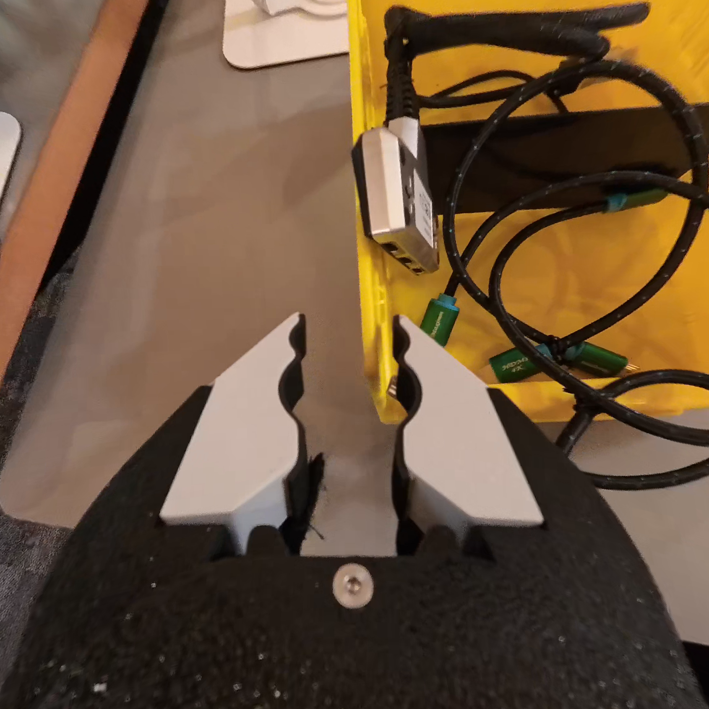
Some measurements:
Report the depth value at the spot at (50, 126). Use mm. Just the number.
253
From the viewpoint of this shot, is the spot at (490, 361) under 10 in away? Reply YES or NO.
YES
